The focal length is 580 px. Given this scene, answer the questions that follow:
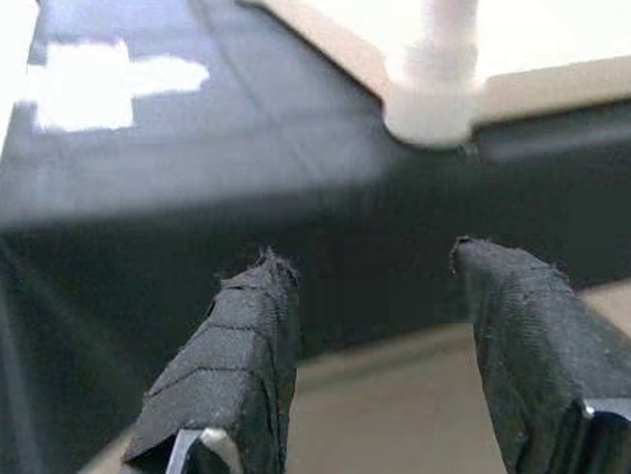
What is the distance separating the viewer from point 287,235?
0.954 ft

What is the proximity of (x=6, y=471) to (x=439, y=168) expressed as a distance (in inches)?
9.68

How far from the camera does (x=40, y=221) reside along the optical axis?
0.260 meters

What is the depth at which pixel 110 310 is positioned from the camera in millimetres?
276

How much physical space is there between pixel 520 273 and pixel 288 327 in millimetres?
36

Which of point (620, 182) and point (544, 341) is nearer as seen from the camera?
point (544, 341)

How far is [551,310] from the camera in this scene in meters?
0.073

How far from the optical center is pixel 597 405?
0.060 metres

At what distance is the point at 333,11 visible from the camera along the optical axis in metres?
0.437

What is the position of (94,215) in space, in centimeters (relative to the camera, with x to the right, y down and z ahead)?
(-9.9, -1.0, 26.6)

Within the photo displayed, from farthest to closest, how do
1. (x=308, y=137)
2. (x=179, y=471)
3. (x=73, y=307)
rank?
(x=308, y=137), (x=73, y=307), (x=179, y=471)

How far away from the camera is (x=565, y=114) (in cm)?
35.4

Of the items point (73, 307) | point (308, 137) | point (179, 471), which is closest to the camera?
point (179, 471)

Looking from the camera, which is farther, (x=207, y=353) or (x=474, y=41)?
(x=474, y=41)

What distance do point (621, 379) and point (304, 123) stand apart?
0.305m

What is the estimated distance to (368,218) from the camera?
0.987 ft

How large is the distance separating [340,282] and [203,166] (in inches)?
3.71

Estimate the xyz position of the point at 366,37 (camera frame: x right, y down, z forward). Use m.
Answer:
(0.035, -0.139, 0.392)

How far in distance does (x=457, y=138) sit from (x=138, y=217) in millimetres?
176

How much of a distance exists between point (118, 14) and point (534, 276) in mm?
531

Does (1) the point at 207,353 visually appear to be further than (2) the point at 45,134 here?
No

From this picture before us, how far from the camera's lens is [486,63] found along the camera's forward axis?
319mm

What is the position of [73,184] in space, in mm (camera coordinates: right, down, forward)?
(-113, -25, 277)
